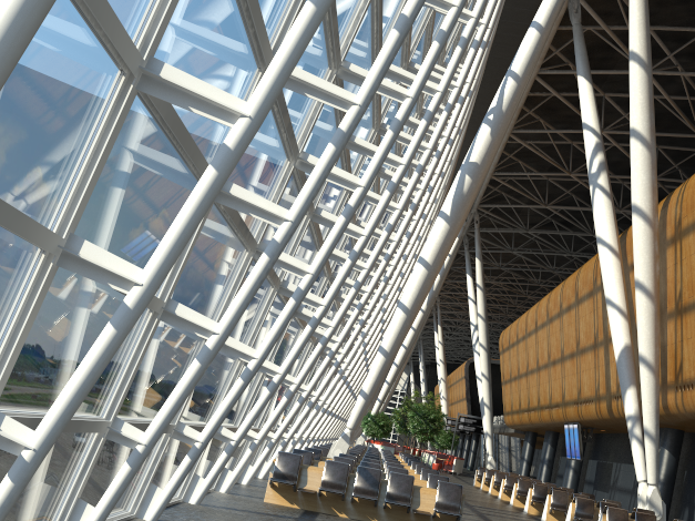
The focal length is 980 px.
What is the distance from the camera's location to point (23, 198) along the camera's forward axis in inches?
202

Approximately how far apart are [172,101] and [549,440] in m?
40.6

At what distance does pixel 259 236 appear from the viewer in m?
11.2

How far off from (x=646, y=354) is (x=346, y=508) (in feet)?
33.5

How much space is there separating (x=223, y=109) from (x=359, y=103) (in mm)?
2886

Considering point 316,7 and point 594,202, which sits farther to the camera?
point 594,202

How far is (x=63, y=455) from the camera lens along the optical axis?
7.49 m

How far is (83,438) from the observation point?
784 cm

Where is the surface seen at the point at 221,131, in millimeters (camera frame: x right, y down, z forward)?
(-1031, -1031, 8191)

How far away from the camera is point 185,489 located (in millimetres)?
13308

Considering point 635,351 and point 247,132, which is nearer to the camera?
point 247,132

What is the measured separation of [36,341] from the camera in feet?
19.8

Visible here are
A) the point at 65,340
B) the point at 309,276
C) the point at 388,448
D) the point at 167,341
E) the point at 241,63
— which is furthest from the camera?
the point at 388,448

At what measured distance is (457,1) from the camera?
11.5 meters

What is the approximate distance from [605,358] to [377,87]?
72.5ft

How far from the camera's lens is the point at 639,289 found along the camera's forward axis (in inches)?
903

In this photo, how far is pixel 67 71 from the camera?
5088 mm

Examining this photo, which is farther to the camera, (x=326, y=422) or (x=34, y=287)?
(x=326, y=422)

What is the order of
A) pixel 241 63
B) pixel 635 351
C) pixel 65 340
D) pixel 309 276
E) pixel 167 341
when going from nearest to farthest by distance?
pixel 65 340 → pixel 241 63 → pixel 167 341 → pixel 309 276 → pixel 635 351

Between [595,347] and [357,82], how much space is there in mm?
20700

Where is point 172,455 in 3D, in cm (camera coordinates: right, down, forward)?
(-215, 236, 1174)

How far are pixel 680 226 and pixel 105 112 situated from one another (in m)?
18.3

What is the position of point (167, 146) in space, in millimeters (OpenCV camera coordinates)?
(-1265, -786, 7051)
